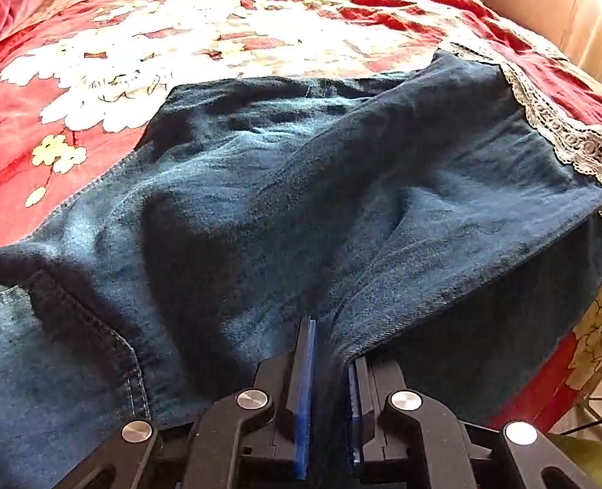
Along the viewing direction, how far away is the surface at [31, 370] in cm? Answer in JSON.
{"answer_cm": 11.8}
Tell me the distance between the camera and the red floral bedspread located at [206, 24]. Use cm. Answer in JSON.
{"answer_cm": 33.3}
between the surface at [174, 147] and the surface at [304, 173] which is further from camera
Answer in JSON.
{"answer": "surface at [174, 147]"}
